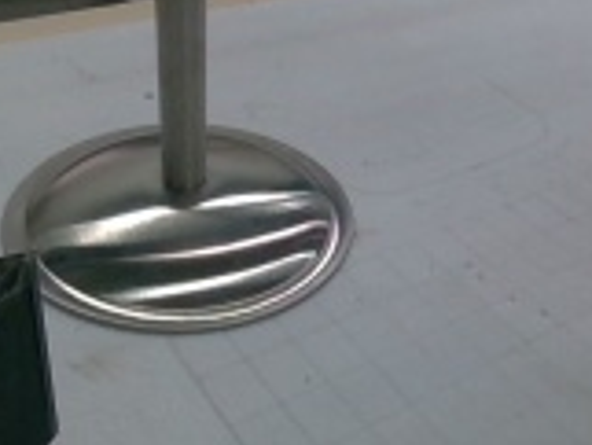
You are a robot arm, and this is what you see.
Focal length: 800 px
**Question:** Which is at a greater distance from the camera, the spot at (126, 329) or the spot at (571, 182)?
**Answer:** The spot at (571, 182).

**Question:** Where along the depth axis is the spot at (354, 336), counting from the camera?
**Answer:** 12.0in.

**Question:** distance from camera to the spot at (549, 358)?
**Answer:** 11.8in.

**Question:** depth from camera for the spot at (296, 60)
**Answer:** 19.4in.

**Question:** Estimate depth: the spot at (531, 321).
**Answer:** 12.5in.

**Question:** What distance separates the spot at (229, 233) from the camera?
**Answer:** 13.5in.

